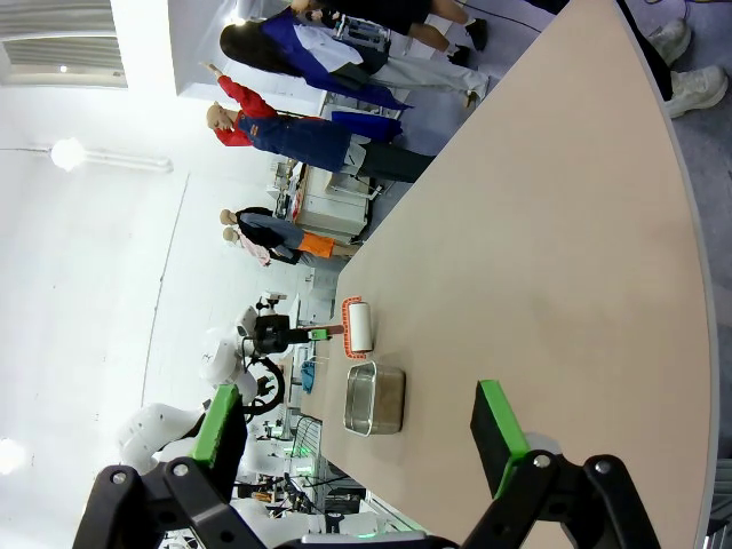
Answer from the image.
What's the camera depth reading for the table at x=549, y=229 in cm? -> about 39 centimetres
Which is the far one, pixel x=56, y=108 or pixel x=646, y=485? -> pixel x=56, y=108
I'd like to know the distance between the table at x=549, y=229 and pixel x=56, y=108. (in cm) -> about 519 centimetres
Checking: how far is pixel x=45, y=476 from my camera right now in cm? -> about 355 centimetres
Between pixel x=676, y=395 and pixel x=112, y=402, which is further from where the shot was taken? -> pixel x=112, y=402
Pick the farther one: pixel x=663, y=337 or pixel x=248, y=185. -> pixel x=248, y=185
